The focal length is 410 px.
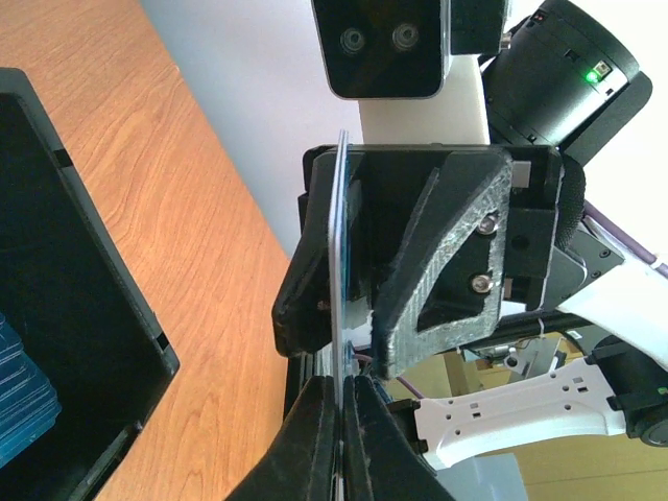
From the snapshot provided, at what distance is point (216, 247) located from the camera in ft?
1.390

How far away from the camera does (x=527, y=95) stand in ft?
0.614

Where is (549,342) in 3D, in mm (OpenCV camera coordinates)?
(437, 182, 810)

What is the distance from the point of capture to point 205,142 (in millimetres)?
457

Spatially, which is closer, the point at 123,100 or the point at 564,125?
the point at 564,125

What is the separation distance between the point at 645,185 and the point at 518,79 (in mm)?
541

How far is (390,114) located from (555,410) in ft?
1.218

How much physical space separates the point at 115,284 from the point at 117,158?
0.174 meters

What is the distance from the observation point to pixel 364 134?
0.172 metres

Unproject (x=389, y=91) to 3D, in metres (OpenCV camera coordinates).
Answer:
(0.021, -0.056, 0.143)

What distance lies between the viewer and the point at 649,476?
2.565 meters

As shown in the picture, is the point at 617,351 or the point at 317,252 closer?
the point at 317,252

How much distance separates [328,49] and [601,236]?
219 millimetres

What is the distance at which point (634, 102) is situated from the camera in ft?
0.623

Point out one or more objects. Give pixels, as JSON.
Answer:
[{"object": "card", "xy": [339, 231]}]

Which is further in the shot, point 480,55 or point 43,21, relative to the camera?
point 43,21

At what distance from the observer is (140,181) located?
32.9 centimetres

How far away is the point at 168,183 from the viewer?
36.8cm
